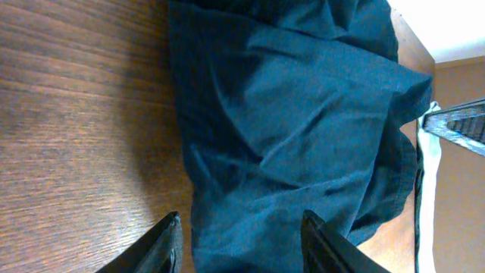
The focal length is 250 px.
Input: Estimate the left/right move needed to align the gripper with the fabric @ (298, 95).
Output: Centering the tool tip on the fabric @ (298, 95) calls for a sideways translation of 34 millimetres to the right.
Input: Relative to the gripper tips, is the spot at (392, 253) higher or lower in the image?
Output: In the image, the spot at (392, 253) appears lower than the gripper tips.
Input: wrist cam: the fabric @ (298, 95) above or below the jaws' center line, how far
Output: The vertical component of the fabric @ (298, 95)'s offset from the gripper axis, in the wrist image, is 30 millimetres up.
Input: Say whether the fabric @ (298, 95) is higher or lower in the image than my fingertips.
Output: In the image, the fabric @ (298, 95) appears higher than the fingertips.
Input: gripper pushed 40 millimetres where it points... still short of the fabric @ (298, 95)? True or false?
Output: true
